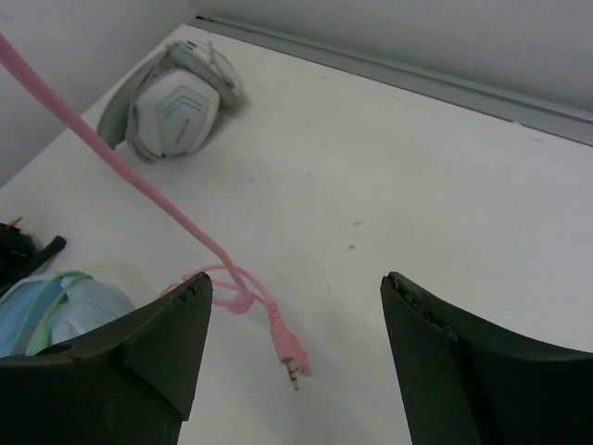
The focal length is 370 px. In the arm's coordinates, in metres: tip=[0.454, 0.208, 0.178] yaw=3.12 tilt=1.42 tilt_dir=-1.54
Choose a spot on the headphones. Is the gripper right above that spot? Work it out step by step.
Headphones: at (159, 116)
Going straight down, the gripper lands at: (362, 370)
Gap right in the picture ≈ -0.204 m
Gap up in the picture ≈ 0.286 m
Picture right, in the arm's axes = (cos(yaw), sin(yaw)) = (cos(3.12), sin(3.12)) = (-1.000, 0.022)
Picture up, in the arm's axes = (-sin(yaw), cos(yaw)) = (-0.022, -1.000)
Move = gap right × picture right + gap up × picture up = -0.204 × (-1.000, 0.022) + 0.286 × (-0.022, -1.000) = (0.198, -0.290) m
Goal = tip + move = (0.454, 0.208) + (0.198, -0.290) = (0.652, -0.082) m
Length of the move = √(0.198² + (-0.290)²) = 0.351 m
Lined up (within 0.02 m)? 0.351 ≥ 0.02, so no
